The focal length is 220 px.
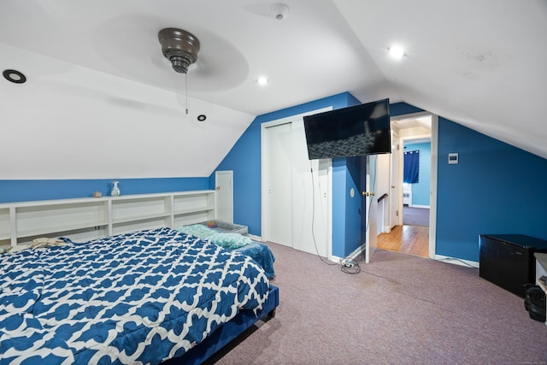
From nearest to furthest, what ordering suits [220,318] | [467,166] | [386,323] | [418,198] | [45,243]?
[220,318] → [386,323] → [45,243] → [467,166] → [418,198]

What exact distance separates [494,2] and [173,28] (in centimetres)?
188

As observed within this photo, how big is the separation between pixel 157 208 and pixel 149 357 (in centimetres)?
357

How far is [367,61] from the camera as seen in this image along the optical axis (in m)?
2.16

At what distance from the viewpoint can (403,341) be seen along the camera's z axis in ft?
5.40

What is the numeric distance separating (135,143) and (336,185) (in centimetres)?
315

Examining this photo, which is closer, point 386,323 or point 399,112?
point 386,323

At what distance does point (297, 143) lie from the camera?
353 cm

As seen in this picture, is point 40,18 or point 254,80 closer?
point 40,18

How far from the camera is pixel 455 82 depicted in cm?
160

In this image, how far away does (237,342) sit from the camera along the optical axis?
167 centimetres

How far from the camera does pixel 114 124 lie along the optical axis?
2.95 metres

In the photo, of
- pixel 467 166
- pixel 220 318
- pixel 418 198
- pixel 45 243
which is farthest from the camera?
pixel 418 198

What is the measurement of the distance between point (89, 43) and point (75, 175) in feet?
7.64

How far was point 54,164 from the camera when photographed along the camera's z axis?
3000 millimetres

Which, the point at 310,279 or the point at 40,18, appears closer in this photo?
the point at 40,18

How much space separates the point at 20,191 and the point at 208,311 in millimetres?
3461

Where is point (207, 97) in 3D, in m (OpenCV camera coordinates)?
(-0.97, -1.25, 3.14)

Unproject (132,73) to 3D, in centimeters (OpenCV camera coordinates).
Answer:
(-158, -122, 240)

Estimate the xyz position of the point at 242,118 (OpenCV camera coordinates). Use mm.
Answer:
(-578, -1188, 3988)

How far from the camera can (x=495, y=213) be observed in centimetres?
278

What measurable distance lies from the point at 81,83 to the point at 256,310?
2.96 m

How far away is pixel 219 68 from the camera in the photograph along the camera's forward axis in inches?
90.5
